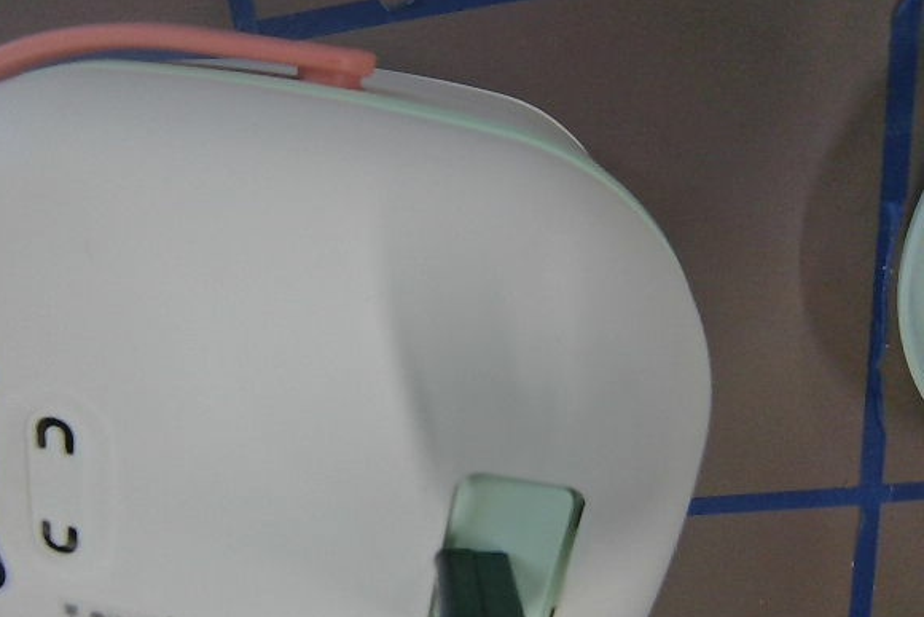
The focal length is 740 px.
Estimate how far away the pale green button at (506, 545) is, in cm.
15.5
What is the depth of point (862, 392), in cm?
32.1
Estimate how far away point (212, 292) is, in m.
0.137
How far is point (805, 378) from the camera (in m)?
0.321
